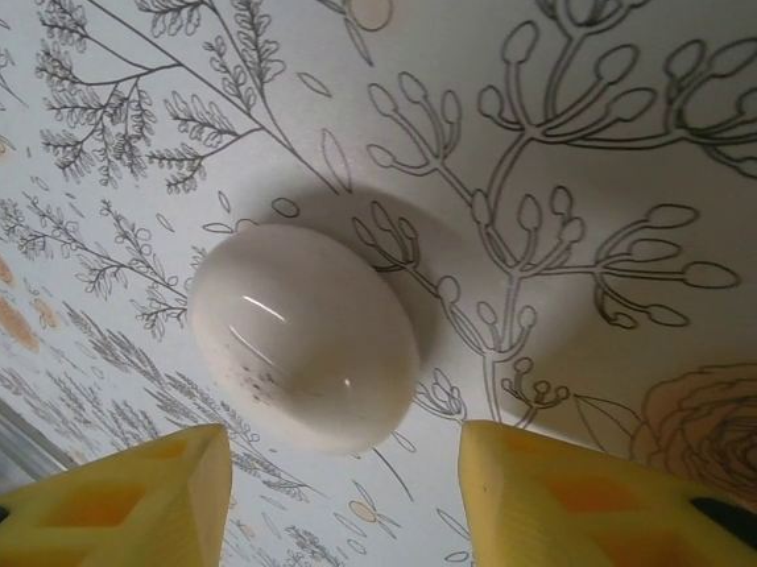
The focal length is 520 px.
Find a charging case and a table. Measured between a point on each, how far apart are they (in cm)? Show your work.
Charging case: pixel (305, 336), depth ~ 8.8 cm
Table: pixel (468, 13), depth ~ 6.6 cm
Difference in the image plane ~ 5.0 cm
Depth difference = 8.8 - 6.6 = 2.2 cm
Straight-line distance = sqrt(difference in the image plane**2 + depth difference**2) = sqrt(5.0**2 + 2.2**2) = 5.5 cm
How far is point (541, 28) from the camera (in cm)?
6.2
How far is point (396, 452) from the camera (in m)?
0.12
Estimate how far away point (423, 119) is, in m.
0.08
